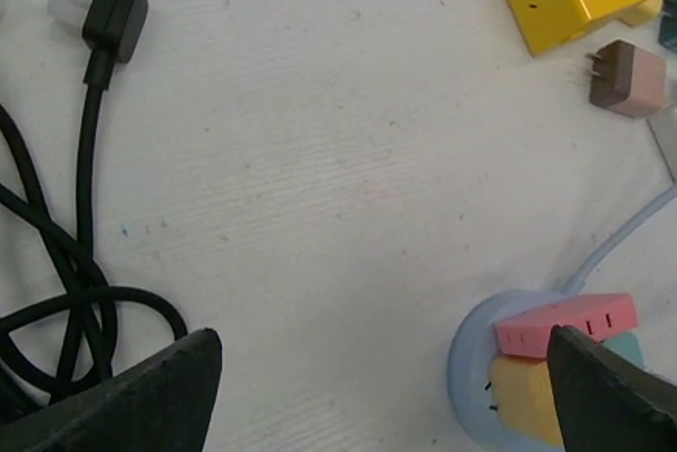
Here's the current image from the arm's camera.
Operator: If the goal is to get the brown adapter farther from the photo's vertical midline, should I tap its left or right side?
Robot: left
Operator: In the camera image, does the black plug fail to be on the gripper's left?
Robot: no
Operator: Holding the black plug still, which way must the gripper be shifted, left or right as the camera sees it, to end up at the black plug?
Robot: left
Operator: During a left-to-right gripper sweep in the camera's view, is the brown adapter reached before or after the gripper's present spot?
Robot: after
